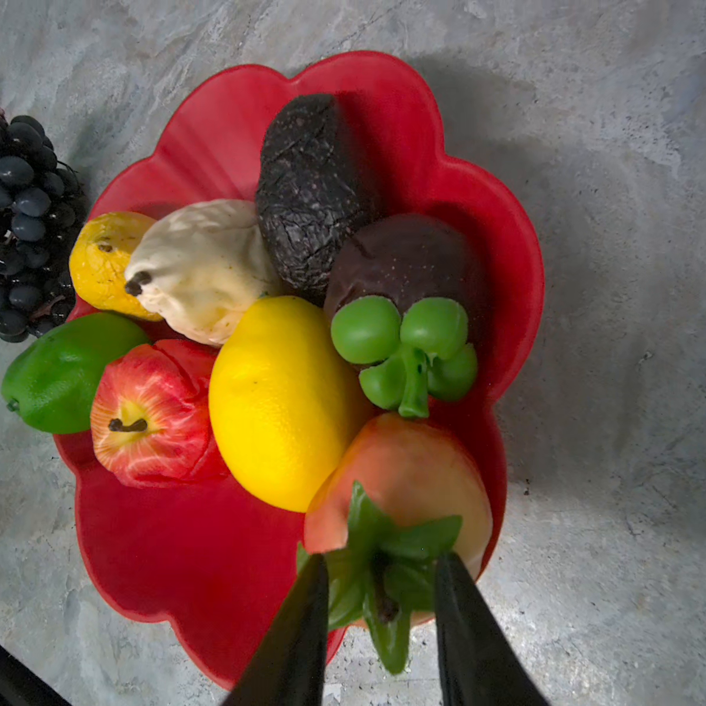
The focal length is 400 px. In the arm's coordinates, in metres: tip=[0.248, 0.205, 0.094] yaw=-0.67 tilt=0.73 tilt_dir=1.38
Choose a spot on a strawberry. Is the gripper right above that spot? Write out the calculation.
Strawberry: at (405, 470)
Going straight down, the gripper lands at: (376, 575)
Offset right in the picture ≈ 0.004 m
Offset up in the picture ≈ 0.022 m
Picture right, in the arm's axes = (cos(yaw), sin(yaw)) = (cos(-0.67), sin(-0.67)) = (0.784, -0.621)
Picture up, in the arm's axes = (-sin(yaw), cos(yaw)) = (0.621, 0.784)
Move = offset right * picture right + offset up * picture up = 0.004 * (0.784, -0.621) + 0.022 * (0.621, 0.784) = (0.017, 0.015) m
New position = tip + move = (0.248, 0.205) + (0.017, 0.015) = (0.265, 0.220) m
Length of the move = sqrt(0.017^2 + 0.015^2) = 0.023 m
Lined up (within 0.02 m)? 0.023 >= 0.02, so no
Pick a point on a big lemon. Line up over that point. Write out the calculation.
Big lemon: at (282, 404)
Going straight down, the gripper lands at: (376, 575)
Offset right in the picture ≈ -0.052 m
Offset up in the picture ≈ 0.041 m
Picture right, in the arm's axes = (cos(yaw), sin(yaw)) = (cos(-0.67), sin(-0.67)) = (0.784, -0.621)
Picture up, in the arm's axes = (-sin(yaw), cos(yaw)) = (0.621, 0.784)
Move = offset right * picture right + offset up * picture up = -0.052 * (0.784, -0.621) + 0.041 * (0.621, 0.784) = (-0.015, 0.064) m
New position = tip + move = (0.248, 0.205) + (-0.015, 0.064) = (0.233, 0.269) m
Length of the move = sqrt((-0.015)^2 + 0.064^2) = 0.066 m
Lined up before moving (within 0.02 m)? 0.066 >= 0.02, so no
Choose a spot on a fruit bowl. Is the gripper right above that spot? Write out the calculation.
Fruit bowl: at (177, 551)
Going straight down, the gripper lands at: (376, 575)
Offset right in the picture ≈ -0.131 m
Offset up in the picture ≈ -0.025 m (measured in the arm's xy plane; from this camera angle, the point appears above the landing spot)
Picture right, in the arm's axes = (cos(yaw), sin(yaw)) = (cos(-0.67), sin(-0.67)) = (0.784, -0.621)
Picture up, in the arm's axes = (-sin(yaw), cos(yaw)) = (0.621, 0.784)
Move = offset right * picture right + offset up * picture up = -0.131 * (0.784, -0.621) + (-0.025) * (0.621, 0.784) = (-0.118, 0.062) m
New position = tip + move = (0.248, 0.205) + (-0.118, 0.062) = (0.130, 0.267) m
Length of the move = sqrt((-0.118)^2 + 0.062^2) = 0.133 m
Lined up (within 0.02 m)? 0.133 >= 0.02, so no
